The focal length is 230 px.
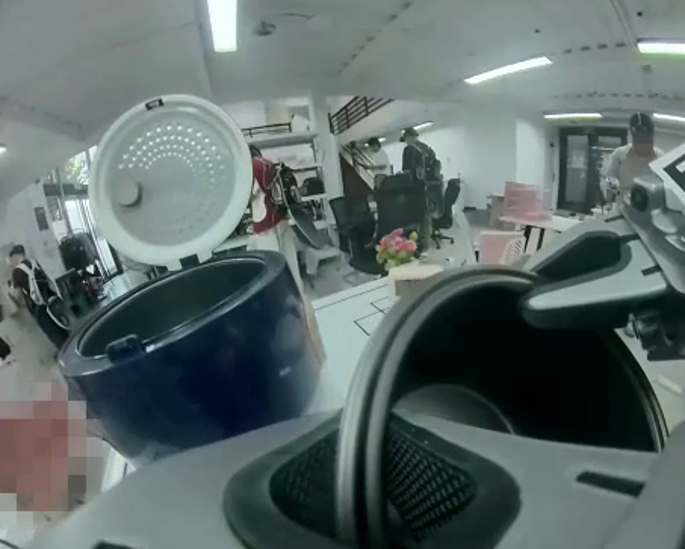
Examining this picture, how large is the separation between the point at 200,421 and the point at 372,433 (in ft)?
0.472

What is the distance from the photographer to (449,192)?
3359 mm

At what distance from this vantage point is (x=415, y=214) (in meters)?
1.903

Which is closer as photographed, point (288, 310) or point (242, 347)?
point (242, 347)

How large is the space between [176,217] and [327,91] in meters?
3.935

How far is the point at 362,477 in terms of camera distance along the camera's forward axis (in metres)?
0.073

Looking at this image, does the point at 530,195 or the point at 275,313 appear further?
the point at 530,195

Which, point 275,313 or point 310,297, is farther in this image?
point 310,297

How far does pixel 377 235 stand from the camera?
224.6 centimetres

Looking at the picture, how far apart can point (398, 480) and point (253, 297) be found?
0.160 m

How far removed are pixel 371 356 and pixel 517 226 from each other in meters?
2.191

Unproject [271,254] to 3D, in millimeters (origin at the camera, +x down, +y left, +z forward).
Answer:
(-27, 93, 299)

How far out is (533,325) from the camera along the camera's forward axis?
5.13 inches

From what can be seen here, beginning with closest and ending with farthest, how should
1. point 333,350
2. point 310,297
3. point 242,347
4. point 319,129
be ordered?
point 242,347 < point 333,350 < point 310,297 < point 319,129

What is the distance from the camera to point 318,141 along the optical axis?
10.314 ft

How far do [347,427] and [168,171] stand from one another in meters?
0.418

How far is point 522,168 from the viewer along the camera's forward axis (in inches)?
146.59

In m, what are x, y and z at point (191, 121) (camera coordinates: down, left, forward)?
(-0.240, 0.237, 0.295)

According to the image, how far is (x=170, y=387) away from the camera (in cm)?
13.1

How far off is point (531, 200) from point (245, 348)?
91.06 inches

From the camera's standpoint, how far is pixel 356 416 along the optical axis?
0.084 meters

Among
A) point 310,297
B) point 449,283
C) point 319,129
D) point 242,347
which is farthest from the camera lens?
point 319,129

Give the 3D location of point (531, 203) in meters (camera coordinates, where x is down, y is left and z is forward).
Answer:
(-0.663, -1.607, 1.579)
